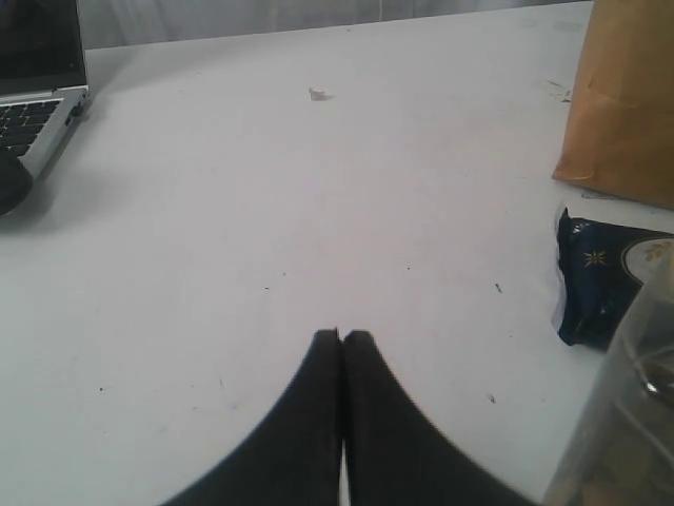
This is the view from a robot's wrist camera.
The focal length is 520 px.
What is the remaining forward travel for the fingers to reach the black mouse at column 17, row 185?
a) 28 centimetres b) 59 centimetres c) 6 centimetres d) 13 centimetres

a

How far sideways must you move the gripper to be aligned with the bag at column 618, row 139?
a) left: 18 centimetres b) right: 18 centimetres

b

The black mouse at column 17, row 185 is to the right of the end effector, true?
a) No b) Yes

a

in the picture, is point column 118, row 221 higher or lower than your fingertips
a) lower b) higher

b

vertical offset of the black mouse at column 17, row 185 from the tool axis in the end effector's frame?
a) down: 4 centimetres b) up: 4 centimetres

a

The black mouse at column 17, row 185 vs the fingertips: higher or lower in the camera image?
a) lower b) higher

b

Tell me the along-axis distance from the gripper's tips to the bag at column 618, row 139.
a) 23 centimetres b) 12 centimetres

a

